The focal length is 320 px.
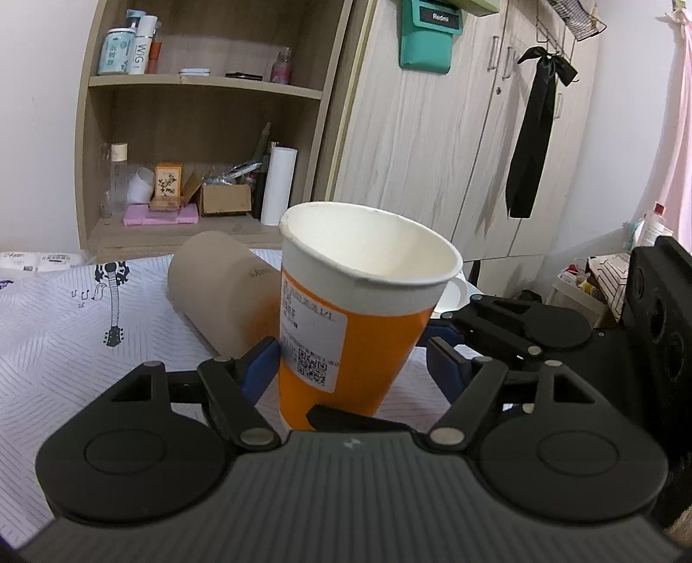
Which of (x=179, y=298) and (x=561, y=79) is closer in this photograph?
(x=179, y=298)

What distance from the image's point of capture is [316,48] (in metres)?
0.594

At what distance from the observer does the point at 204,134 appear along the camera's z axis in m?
0.734

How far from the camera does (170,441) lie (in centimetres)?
5.1

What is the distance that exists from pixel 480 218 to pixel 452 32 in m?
0.535

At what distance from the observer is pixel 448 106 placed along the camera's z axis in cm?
64.5

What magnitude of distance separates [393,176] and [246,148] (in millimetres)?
422

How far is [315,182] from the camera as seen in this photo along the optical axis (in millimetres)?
661

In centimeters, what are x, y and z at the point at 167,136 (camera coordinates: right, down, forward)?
(-46.8, -33.6, 68.3)

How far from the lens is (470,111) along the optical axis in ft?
2.229

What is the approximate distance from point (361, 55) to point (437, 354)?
584mm

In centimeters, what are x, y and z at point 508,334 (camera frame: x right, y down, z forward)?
(8.6, 3.7, 15.9)

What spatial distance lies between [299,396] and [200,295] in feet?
0.355

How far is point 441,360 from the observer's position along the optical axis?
0.120 meters

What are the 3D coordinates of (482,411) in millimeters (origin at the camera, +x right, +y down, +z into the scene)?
(31, 33, 65)

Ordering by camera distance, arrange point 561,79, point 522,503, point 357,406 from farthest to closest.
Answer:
1. point 561,79
2. point 357,406
3. point 522,503

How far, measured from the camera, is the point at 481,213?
874 mm

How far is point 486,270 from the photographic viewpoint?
41.13 inches

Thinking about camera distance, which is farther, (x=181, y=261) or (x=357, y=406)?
(x=181, y=261)

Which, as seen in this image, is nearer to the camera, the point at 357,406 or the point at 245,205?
the point at 357,406

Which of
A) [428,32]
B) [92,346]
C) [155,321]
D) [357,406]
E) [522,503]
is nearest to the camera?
[522,503]

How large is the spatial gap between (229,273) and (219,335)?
4.2cm

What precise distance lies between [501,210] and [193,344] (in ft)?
3.101
